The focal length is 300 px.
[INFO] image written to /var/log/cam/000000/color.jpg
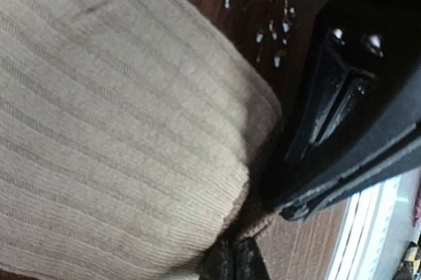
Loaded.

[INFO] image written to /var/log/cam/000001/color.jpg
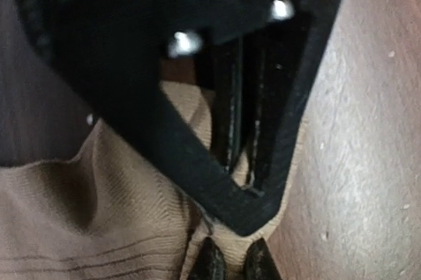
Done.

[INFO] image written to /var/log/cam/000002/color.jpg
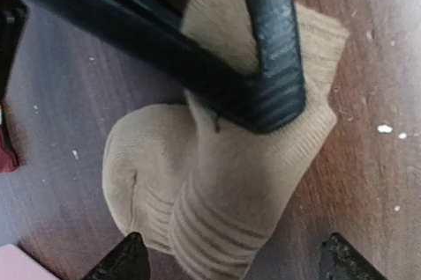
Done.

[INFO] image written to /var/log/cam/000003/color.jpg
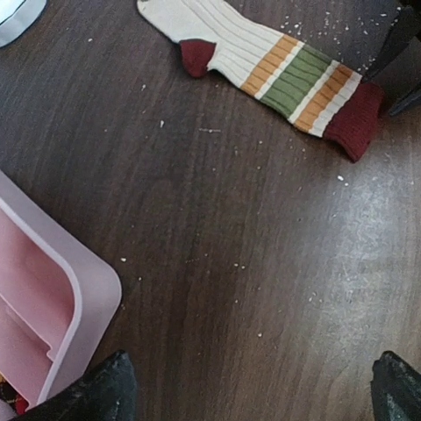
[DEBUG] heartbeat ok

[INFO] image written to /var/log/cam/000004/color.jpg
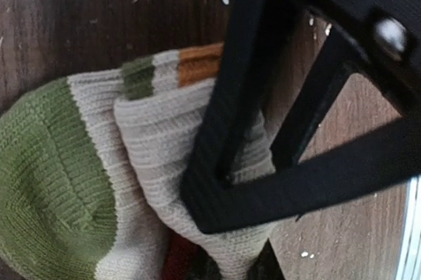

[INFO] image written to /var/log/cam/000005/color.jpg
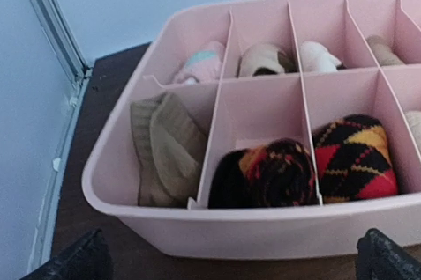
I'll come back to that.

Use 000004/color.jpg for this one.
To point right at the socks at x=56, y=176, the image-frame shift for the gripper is up.
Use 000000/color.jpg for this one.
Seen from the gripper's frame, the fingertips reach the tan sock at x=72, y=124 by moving 3.6 centimetres to the left, 5.6 centimetres up and 1.1 centimetres back.
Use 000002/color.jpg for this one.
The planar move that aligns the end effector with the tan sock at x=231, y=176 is 0.1 centimetres to the left and 3.4 centimetres up.
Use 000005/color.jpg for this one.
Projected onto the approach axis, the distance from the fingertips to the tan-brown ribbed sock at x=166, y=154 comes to 7.4 centimetres.
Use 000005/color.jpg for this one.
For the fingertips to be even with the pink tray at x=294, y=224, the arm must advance 2.2 centimetres.
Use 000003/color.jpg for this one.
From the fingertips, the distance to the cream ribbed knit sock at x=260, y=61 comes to 25.3 centimetres.
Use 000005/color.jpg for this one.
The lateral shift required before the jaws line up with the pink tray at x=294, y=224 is 2.6 centimetres to the right.
